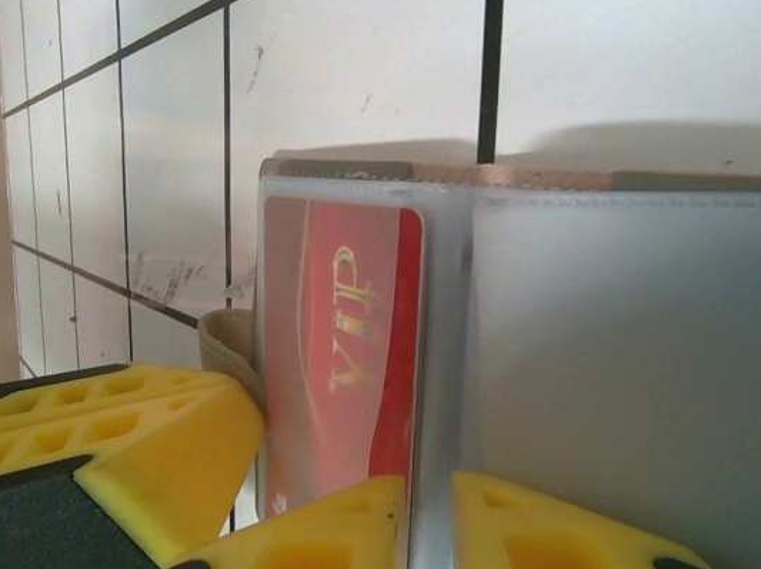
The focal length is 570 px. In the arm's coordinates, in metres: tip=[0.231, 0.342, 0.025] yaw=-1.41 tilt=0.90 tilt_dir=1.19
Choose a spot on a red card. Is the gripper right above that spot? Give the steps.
Red card: at (340, 284)
Where the gripper would land: (437, 499)
Gap right in the image: about -0.024 m
Gap up in the image: about 0.036 m
Image right, in the arm's axes = (cos(yaw), sin(yaw)) = (cos(-1.41), sin(-1.41)) = (0.160, -0.987)
Image up, in the arm's axes = (-sin(yaw), cos(yaw)) = (0.987, 0.160)
Move = gap right * image right + gap up * image up = -0.024 * (0.160, -0.987) + 0.036 * (0.987, 0.160) = (0.032, 0.029) m
Target = tip + move = (0.231, 0.342) + (0.032, 0.029) = (0.263, 0.371) m
Length of the move = sqrt(0.032^2 + 0.029^2) = 0.043 m
Lined up (within 0.02 m)? 0.043 >= 0.02, so no
